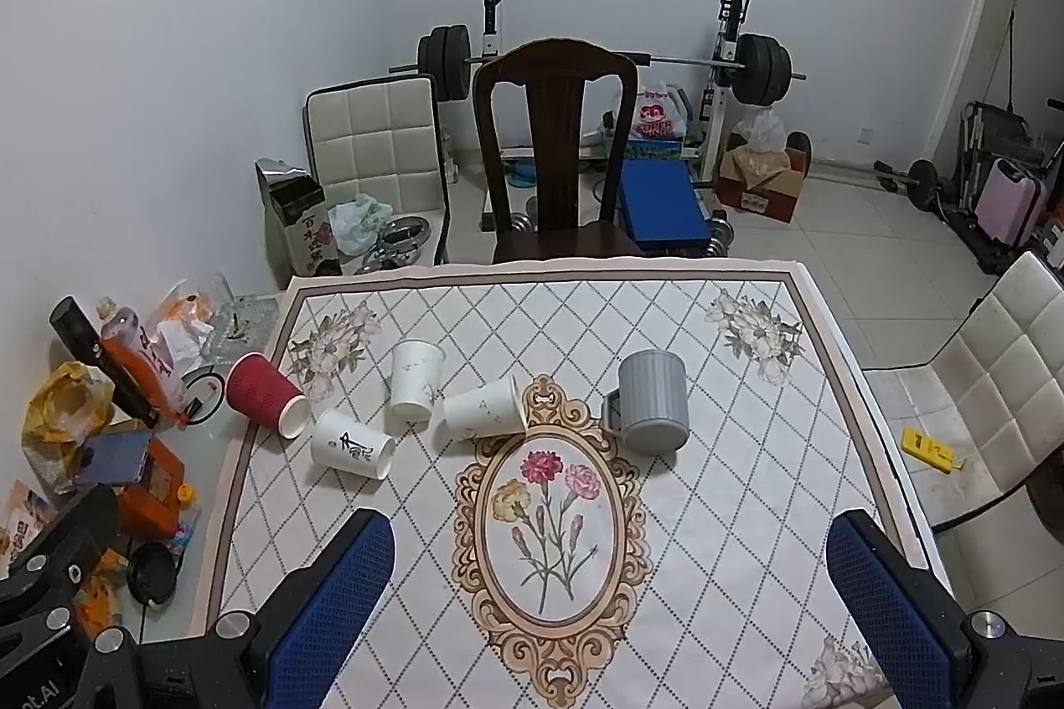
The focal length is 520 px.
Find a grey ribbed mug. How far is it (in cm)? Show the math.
Location: (648, 406)
Edges: (645, 350), (645, 454)
Apparent size = 454 - 350 = 104 px
Physical size ≈ 12.4 cm
Depth = focal length · physical size / apparent size = 520 · 12.4 / 104 = 62.0 cm
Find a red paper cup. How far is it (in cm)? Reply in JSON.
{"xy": [258, 391], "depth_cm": 55.4}
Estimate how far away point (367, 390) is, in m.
0.654
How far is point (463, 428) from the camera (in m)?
0.583
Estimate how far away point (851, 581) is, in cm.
9.5
